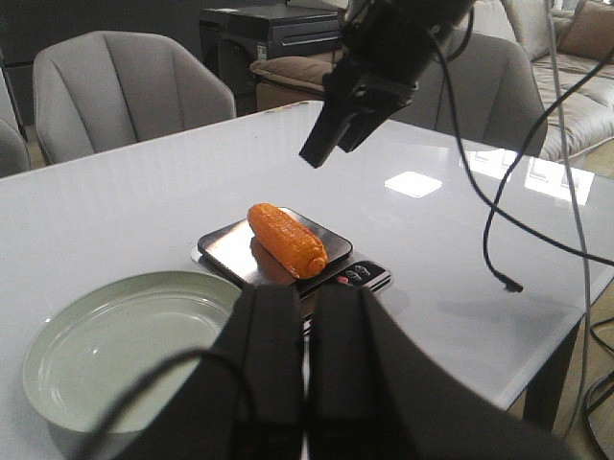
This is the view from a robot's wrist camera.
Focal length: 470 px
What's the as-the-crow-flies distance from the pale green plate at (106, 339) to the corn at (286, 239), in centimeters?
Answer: Approx. 19 centimeters.
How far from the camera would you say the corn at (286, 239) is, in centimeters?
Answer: Approx. 48 centimeters.
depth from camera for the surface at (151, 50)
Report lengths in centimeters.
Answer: Approx. 122 centimeters.
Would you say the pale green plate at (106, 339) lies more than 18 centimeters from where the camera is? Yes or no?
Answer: Yes.
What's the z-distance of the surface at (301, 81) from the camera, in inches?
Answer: Approx. 74 inches.
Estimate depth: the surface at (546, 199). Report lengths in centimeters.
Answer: Approx. 72 centimeters.
